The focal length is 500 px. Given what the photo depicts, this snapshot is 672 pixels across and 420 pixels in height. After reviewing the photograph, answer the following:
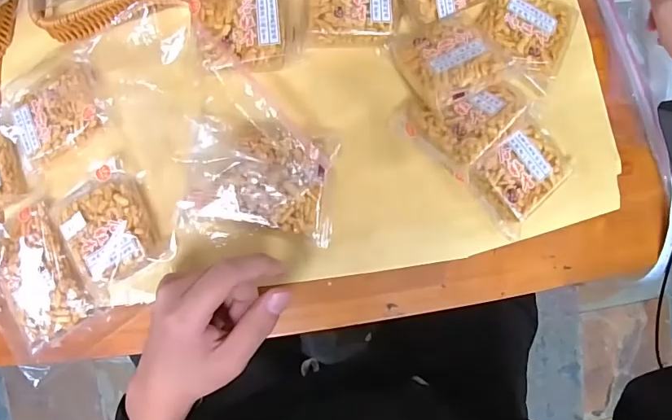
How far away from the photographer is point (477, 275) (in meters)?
0.386

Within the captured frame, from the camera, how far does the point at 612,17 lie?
1.315ft

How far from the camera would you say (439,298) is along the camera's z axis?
0.385 m

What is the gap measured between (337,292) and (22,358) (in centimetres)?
28.4

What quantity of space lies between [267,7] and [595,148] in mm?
297

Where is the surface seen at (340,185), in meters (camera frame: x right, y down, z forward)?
(0.003, -0.019, 0.385)

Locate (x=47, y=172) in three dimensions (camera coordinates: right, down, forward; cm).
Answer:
(-24.5, -3.4, 37.5)

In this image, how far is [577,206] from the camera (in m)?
0.385

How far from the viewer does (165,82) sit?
0.379m

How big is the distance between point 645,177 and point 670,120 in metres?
0.065

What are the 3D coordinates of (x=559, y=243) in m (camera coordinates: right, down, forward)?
(0.185, 0.027, 0.387)

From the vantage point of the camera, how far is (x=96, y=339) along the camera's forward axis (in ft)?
1.226

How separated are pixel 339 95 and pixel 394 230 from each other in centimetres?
11.4

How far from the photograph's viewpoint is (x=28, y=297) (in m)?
0.350

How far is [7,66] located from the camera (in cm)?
38.6

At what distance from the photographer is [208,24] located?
36.9 cm
